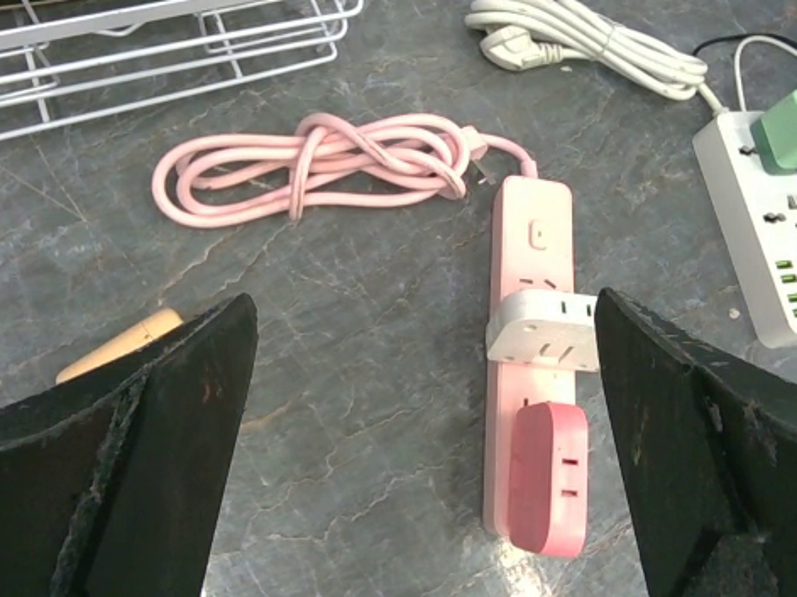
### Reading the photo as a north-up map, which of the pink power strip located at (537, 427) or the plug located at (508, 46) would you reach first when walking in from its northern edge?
the plug

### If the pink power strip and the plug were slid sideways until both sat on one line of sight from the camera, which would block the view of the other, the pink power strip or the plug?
the pink power strip

